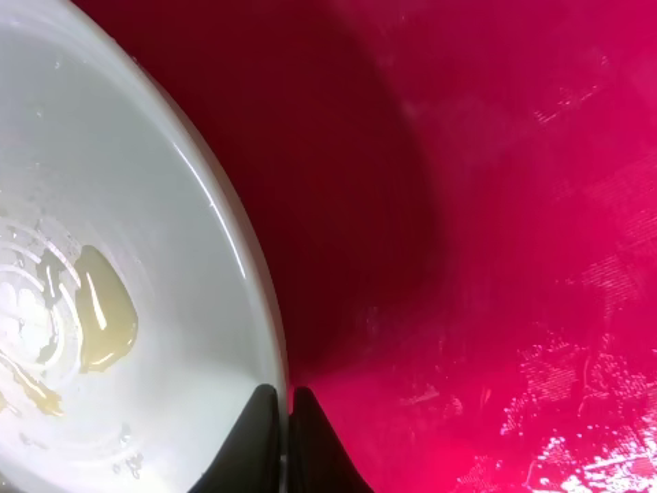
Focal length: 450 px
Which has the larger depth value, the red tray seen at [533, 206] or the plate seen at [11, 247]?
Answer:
The plate.
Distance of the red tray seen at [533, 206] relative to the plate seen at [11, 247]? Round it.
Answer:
Roughly 14cm.
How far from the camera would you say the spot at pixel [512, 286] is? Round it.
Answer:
Roughly 9cm.
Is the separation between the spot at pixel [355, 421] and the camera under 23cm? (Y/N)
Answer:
Y.
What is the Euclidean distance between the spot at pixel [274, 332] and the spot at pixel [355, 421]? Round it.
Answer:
Roughly 3cm.
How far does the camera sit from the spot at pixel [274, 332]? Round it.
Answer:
Roughly 10cm.
